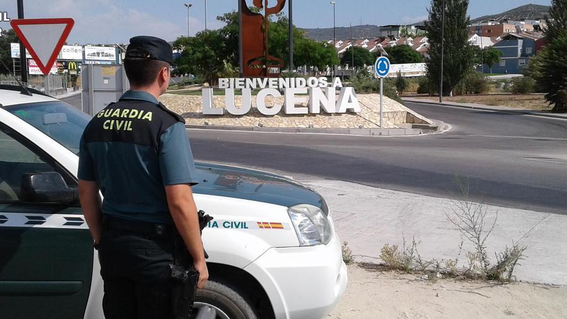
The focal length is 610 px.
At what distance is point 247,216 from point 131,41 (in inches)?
47.4

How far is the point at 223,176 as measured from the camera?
160 inches

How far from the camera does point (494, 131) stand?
87.3 ft

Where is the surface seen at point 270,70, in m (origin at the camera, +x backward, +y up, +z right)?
(-29.48, 4.31, -0.65)

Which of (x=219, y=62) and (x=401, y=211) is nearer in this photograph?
(x=401, y=211)

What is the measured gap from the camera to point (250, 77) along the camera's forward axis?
94.8ft

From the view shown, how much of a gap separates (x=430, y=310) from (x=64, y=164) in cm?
294

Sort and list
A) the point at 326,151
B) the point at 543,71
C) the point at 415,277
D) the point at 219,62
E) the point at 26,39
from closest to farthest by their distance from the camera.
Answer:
the point at 415,277
the point at 26,39
the point at 326,151
the point at 543,71
the point at 219,62

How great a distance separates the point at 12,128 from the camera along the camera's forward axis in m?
3.40

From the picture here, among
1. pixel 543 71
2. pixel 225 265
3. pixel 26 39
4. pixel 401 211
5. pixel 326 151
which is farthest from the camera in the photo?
pixel 543 71

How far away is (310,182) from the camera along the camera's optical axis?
1128 cm

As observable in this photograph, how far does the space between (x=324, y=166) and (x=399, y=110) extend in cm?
1622

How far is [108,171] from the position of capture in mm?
2547

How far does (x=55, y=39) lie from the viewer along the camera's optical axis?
23.1 ft

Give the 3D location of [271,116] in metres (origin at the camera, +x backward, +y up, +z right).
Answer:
(-26.41, 1.87, -0.53)

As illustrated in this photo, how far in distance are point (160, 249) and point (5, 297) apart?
132 cm

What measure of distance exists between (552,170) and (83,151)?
12.5m

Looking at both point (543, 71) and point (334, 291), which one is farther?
point (543, 71)

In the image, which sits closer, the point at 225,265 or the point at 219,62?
the point at 225,265

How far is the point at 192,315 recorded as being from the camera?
331 cm

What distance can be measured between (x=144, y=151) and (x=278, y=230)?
3.89 ft

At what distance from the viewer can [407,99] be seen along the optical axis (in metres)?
55.0

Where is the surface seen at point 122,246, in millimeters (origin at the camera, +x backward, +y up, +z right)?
(-2503, -356, -662)
